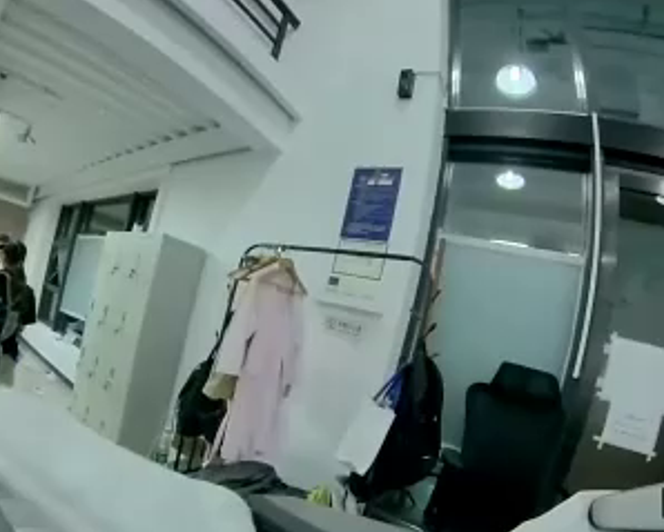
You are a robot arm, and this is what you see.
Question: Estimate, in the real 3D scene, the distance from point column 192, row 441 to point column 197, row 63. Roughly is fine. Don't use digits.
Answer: Two hundred eighteen centimetres

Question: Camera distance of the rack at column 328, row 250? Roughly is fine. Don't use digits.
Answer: Two hundred four centimetres

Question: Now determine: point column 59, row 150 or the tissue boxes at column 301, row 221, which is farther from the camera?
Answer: Tissue boxes not visible

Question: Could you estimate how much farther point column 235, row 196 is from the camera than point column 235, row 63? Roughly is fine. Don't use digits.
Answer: Sixty-one centimetres

